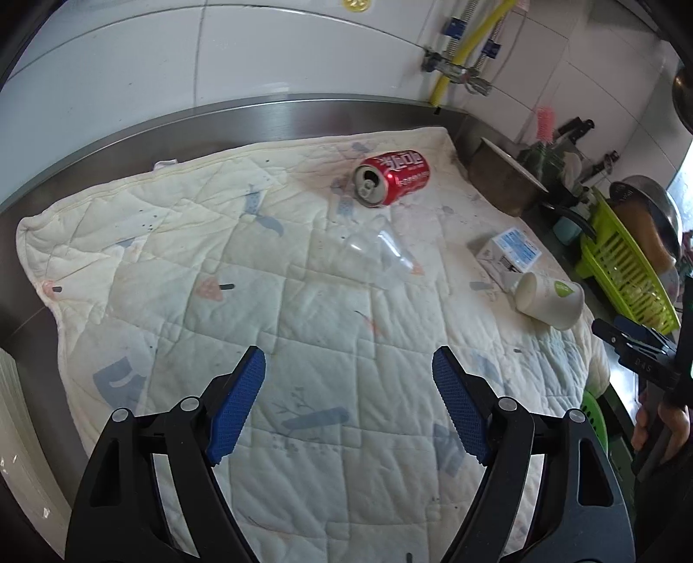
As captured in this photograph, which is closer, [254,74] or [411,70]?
[254,74]

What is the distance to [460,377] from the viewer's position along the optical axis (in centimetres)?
8.4

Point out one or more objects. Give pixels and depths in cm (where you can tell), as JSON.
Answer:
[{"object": "clear plastic cup", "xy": [381, 256]}, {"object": "quilted mat", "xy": [302, 328], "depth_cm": 21.3}, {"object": "white paper cup", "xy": [548, 298], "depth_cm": 25.8}, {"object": "red soda can", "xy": [392, 176], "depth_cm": 29.2}, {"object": "blue-and-white carton", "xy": [511, 251], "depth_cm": 30.4}]

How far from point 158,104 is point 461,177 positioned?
1.785ft

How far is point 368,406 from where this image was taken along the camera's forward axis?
0.616 feet

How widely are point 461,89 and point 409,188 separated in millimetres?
414

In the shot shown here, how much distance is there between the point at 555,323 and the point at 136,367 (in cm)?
45.1

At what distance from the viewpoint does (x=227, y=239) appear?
243 mm

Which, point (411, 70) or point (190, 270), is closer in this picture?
point (190, 270)

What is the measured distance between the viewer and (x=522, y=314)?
0.982 feet

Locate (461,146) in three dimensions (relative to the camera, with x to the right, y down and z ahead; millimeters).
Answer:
(302, -358, 606)

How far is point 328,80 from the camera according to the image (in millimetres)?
269

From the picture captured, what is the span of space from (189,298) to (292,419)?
128mm

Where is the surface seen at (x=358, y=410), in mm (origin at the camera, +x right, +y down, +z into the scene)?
(7, 98, 184)

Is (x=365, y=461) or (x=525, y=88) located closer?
(x=365, y=461)

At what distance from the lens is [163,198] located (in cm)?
18.6

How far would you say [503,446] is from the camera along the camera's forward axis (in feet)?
0.167

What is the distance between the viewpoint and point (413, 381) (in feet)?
0.689
